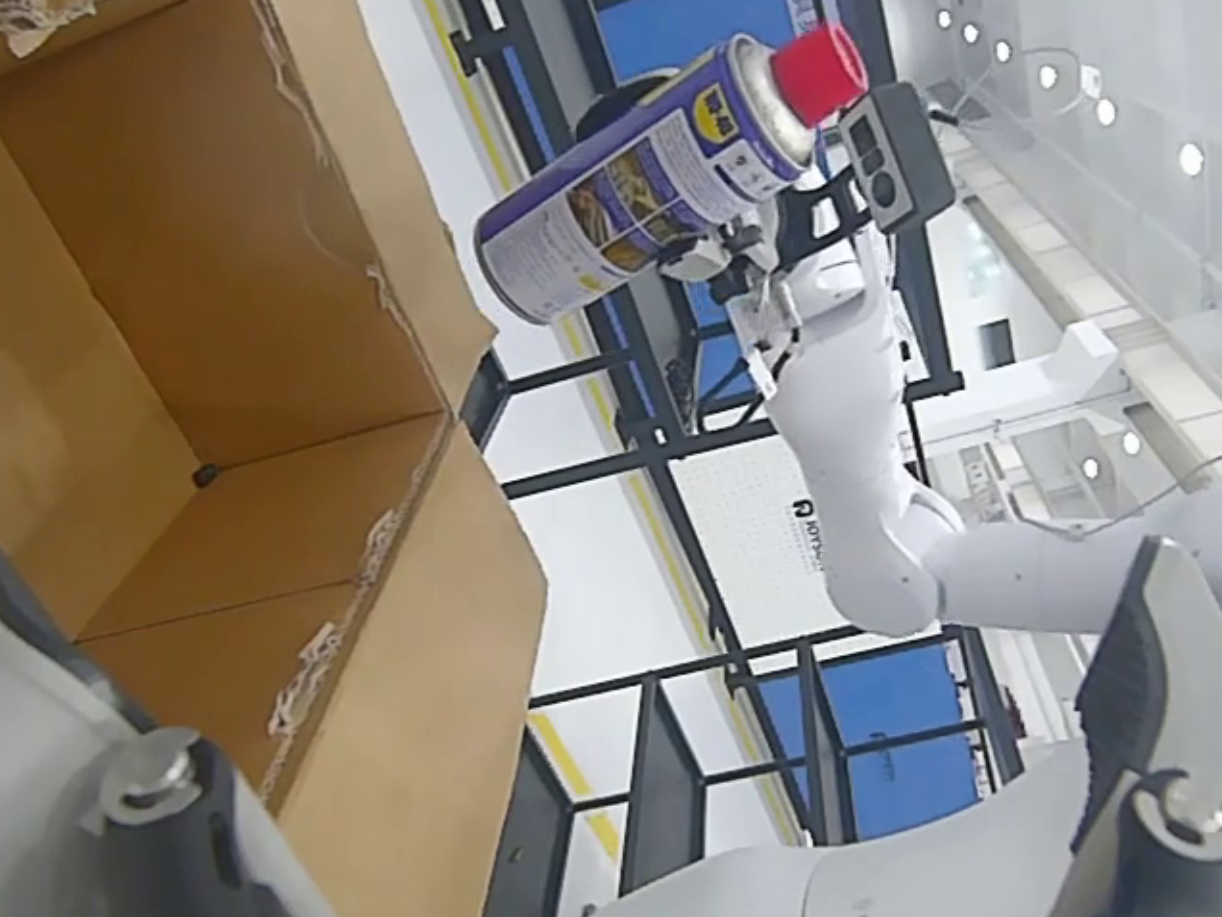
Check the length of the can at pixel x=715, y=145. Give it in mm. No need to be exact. Approximately 201 mm.
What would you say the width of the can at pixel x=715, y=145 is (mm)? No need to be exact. Approximately 63 mm.
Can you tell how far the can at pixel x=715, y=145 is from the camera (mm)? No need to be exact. Approximately 391 mm.
